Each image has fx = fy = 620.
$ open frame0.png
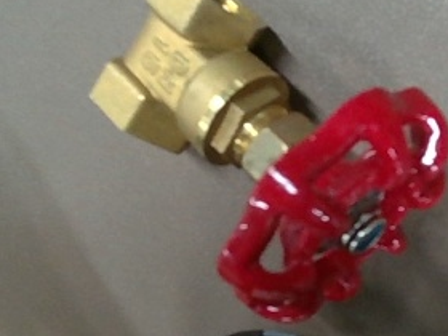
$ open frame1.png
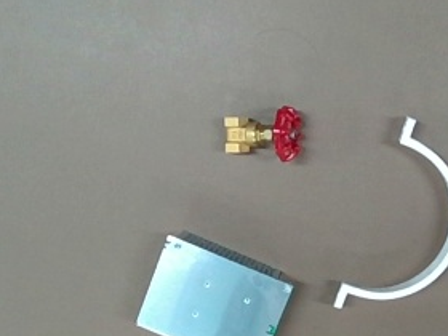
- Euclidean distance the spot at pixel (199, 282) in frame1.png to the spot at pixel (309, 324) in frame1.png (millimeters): 124
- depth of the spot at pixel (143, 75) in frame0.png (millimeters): 133
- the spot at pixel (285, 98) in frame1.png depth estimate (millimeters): 611
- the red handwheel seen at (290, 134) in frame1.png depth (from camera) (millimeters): 573
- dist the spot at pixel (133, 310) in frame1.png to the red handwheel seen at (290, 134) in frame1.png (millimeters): 252
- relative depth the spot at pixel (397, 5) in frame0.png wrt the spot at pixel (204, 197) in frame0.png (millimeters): -25
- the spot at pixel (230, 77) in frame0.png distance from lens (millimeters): 124
